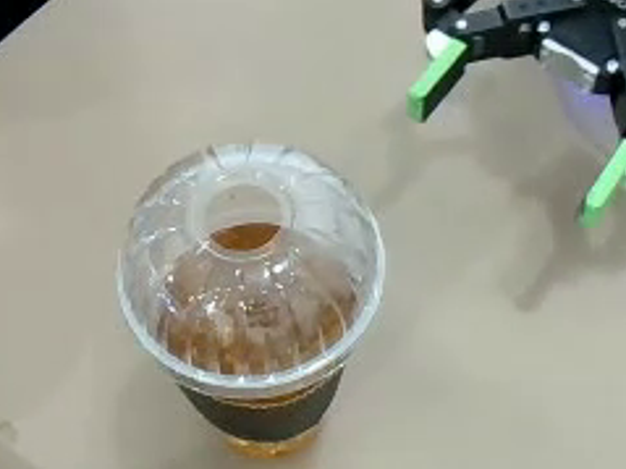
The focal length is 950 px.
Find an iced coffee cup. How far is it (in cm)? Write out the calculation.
Location: (250, 258)
Opposite edges: (189, 397), (305, 156)
Apparent size = √((305 - 189)² + (397 - 156)²) = 267 px
Physical size ≈ 9.2 cm
Distance from the camera = focal length · physical size / apparent size = 950 · 9.2 / 267 = 32.7 cm
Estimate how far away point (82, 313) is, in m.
0.483
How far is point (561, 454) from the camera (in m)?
0.443
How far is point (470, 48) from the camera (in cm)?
41.9
